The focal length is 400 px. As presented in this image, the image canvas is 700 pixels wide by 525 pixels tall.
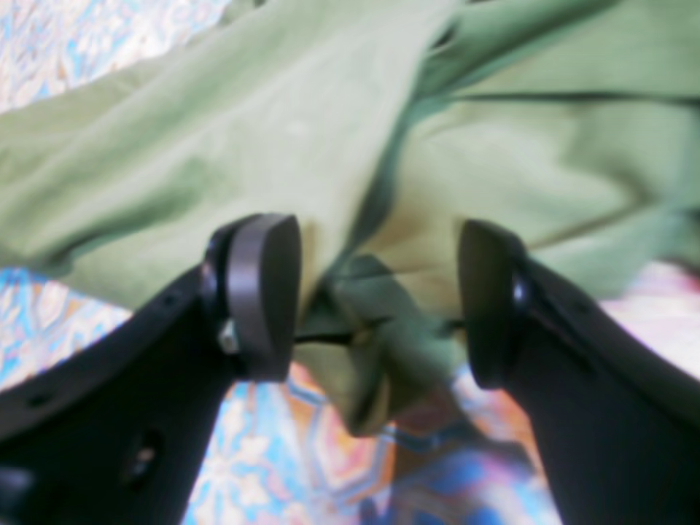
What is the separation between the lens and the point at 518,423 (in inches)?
5.50

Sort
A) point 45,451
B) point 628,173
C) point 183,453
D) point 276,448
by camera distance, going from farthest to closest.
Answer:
point 276,448
point 628,173
point 183,453
point 45,451

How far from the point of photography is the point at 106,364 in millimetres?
64

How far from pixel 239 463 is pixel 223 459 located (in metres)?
0.01

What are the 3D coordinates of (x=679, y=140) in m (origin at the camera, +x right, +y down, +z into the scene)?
(0.101, -0.038, 0.116)

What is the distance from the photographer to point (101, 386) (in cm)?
5.9

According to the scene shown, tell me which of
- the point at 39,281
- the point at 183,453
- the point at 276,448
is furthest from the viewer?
the point at 39,281

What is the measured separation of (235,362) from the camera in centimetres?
9.3

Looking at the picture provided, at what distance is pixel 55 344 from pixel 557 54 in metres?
0.33

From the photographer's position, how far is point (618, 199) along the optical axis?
116mm

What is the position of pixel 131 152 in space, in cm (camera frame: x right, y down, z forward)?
(-10.1, -5.1, 19.2)

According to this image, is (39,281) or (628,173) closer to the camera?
(628,173)

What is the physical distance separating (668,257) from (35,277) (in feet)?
1.27

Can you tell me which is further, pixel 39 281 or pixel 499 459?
pixel 39 281

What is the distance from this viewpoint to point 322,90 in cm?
16.4

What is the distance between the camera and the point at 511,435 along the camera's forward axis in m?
0.14

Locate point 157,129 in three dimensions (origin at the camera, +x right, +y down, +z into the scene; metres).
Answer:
(-0.087, -0.060, 0.187)

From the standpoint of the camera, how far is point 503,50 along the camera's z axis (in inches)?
5.05

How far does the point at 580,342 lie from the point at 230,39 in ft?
0.58

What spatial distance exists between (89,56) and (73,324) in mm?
219

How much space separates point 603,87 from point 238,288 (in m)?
0.13

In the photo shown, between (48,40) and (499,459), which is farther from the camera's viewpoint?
(48,40)

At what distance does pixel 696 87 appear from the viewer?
112 mm
